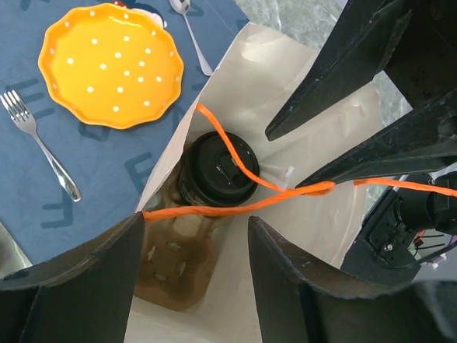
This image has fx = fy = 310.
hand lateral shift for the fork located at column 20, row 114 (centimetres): 24.4 left
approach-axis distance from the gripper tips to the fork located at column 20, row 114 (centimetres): 24.2
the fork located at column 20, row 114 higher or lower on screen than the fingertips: higher
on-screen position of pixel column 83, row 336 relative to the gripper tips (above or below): below
